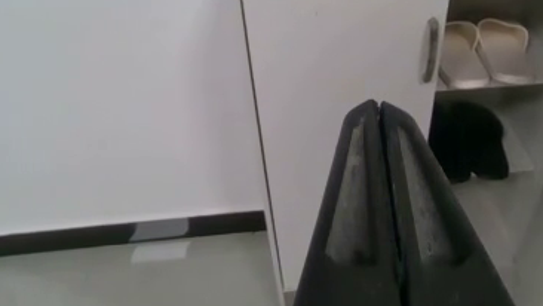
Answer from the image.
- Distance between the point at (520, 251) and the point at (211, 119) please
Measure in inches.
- Best guess: 28.7 inches.
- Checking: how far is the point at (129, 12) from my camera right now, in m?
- Roughly 0.888 metres.
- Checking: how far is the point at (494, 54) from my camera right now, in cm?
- Looks like 74.2 centimetres.
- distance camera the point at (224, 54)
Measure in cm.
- Maybe 94.0 centimetres.
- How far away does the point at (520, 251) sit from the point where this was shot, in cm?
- The camera is 99.9 centimetres from the point at (520, 251).
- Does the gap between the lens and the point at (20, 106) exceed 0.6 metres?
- yep
